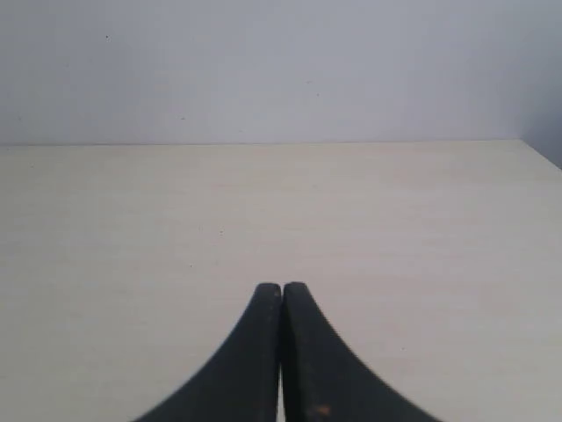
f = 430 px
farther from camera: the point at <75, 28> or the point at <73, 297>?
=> the point at <75, 28>
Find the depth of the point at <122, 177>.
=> ~515 millimetres
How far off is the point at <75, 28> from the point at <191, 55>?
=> ~133 millimetres
